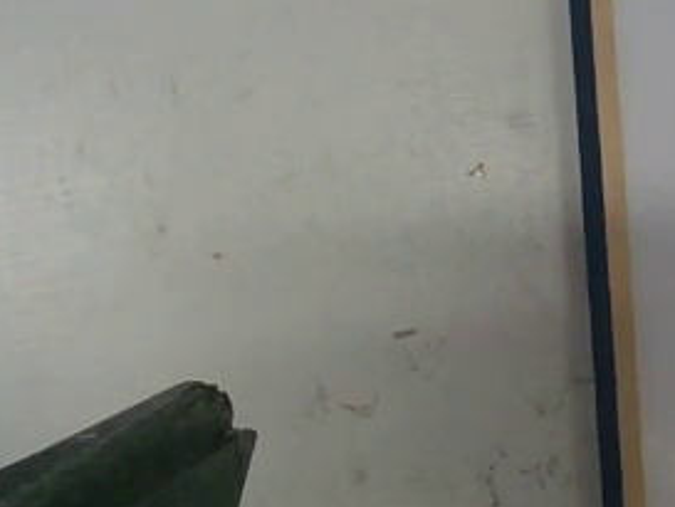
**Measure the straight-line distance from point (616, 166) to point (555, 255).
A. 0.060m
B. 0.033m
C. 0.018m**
A

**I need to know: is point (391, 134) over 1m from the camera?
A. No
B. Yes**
A

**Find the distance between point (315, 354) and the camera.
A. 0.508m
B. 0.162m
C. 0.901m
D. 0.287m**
A

